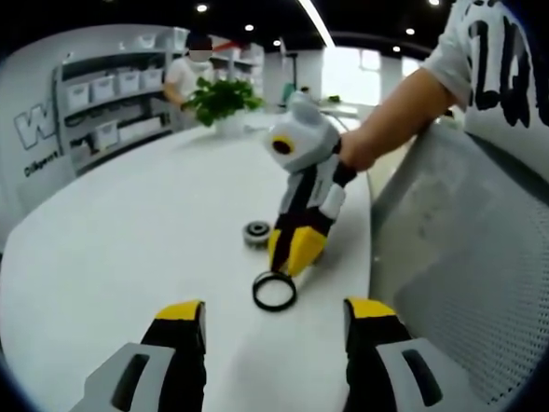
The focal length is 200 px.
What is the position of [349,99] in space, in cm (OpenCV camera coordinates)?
(184.2, -263.7, 413.3)

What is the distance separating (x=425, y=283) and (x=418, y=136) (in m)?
0.23

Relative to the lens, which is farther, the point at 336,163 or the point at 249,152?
the point at 249,152

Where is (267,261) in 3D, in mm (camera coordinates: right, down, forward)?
(-8, 67, 234)

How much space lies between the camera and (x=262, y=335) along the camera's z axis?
15.3cm

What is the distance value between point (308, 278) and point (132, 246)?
0.27 metres

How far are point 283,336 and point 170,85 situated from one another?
1.75 metres

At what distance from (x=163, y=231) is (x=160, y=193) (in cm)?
16.1

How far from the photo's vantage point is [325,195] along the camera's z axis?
0.19m

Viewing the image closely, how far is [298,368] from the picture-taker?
0.406 ft

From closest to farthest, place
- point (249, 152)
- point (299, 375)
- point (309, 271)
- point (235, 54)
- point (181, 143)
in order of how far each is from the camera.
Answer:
point (299, 375), point (309, 271), point (249, 152), point (181, 143), point (235, 54)

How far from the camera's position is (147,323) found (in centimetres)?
14.9

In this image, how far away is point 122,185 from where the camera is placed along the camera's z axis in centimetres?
47.1

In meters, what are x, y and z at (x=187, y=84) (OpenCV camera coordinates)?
(-0.680, -0.969, 1.245)

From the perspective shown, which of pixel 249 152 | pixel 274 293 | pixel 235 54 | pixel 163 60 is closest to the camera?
pixel 274 293

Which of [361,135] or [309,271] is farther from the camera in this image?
[361,135]

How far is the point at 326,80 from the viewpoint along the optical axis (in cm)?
411.4

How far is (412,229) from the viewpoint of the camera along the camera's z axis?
0.736ft

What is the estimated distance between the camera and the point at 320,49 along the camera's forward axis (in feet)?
12.50

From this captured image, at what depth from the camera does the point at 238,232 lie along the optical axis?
0.28 meters

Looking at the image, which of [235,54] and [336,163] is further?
[235,54]

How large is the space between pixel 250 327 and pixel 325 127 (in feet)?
0.74

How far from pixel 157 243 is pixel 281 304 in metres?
0.21
